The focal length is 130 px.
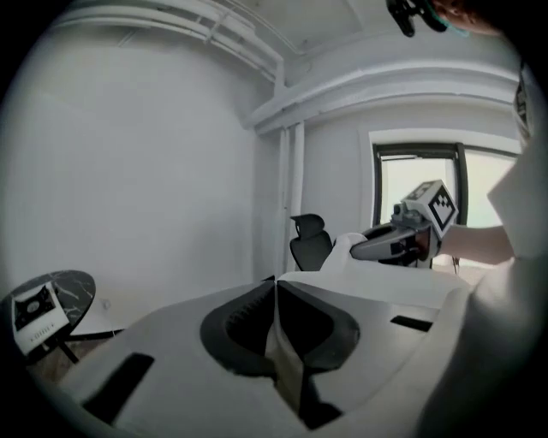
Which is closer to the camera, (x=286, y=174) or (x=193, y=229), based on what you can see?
(x=193, y=229)

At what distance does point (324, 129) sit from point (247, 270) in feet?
6.056

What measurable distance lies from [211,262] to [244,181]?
922 mm

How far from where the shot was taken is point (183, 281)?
3.198ft

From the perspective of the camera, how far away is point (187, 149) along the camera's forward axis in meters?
0.919

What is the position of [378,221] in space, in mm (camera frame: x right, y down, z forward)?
(1079, 44, 1140)

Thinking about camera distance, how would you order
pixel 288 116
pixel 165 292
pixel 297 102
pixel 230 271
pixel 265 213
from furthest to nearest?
pixel 265 213 → pixel 230 271 → pixel 288 116 → pixel 297 102 → pixel 165 292

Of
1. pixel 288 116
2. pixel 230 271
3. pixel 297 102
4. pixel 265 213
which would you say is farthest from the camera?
pixel 265 213

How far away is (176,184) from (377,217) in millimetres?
1906

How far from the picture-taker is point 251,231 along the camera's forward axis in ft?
4.997

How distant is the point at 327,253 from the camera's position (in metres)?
0.940

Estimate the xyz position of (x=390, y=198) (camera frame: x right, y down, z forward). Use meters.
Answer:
(1.227, -0.200, 1.088)

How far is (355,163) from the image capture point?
101.0 centimetres

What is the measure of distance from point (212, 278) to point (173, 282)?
15.41 inches

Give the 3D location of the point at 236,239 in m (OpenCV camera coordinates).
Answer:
(-0.417, 0.246, 1.385)

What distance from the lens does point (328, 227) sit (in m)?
1.210

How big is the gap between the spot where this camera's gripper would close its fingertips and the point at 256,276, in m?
1.715

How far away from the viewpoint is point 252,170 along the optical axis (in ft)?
4.751

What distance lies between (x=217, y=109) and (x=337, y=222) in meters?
1.664

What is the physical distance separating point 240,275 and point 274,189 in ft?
3.931

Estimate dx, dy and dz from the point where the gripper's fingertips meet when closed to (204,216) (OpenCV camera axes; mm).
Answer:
(-656, -62, 996)

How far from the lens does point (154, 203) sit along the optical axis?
2.590ft

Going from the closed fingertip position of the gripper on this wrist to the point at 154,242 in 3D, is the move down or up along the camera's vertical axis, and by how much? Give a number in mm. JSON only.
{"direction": "down", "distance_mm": 144}

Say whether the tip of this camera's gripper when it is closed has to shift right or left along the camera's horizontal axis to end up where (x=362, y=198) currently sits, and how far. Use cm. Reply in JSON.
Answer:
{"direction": "right", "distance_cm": 76.0}

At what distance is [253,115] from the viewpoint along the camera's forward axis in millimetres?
1122

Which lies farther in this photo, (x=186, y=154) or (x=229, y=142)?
(x=229, y=142)
